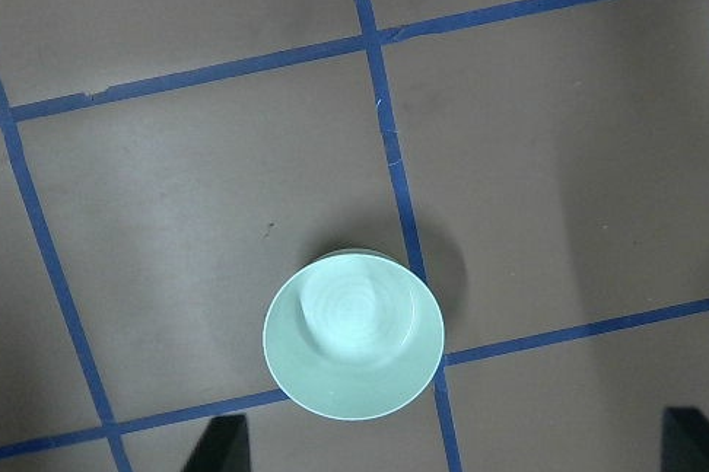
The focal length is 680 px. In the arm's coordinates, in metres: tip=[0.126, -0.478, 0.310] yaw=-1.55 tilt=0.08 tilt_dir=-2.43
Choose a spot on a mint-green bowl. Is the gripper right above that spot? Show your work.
Mint-green bowl: at (355, 324)
Going straight down, the gripper lands at: (395, 189)
Offset right in the image ~ -0.032 m
Offset up in the image ~ -0.098 m
Image right, in the arm's axes = (cos(yaw), sin(yaw)) = (cos(-1.55), sin(-1.55)) = (0.021, -1.000)
Image up, in the arm's axes = (-sin(yaw), cos(yaw)) = (1.000, 0.021)
Move = offset right * image right + offset up * image up = -0.032 * (0.021, -1.000) + (-0.098) * (1.000, 0.021) = (-0.099, 0.030) m
New position = tip + move = (0.126, -0.478) + (-0.099, 0.030) = (0.027, -0.448) m
Distance to move = sqrt((-0.099)**2 + 0.030**2) = 0.103 m
Lined up (within 0.02 m)? 0.103 >= 0.02, so no
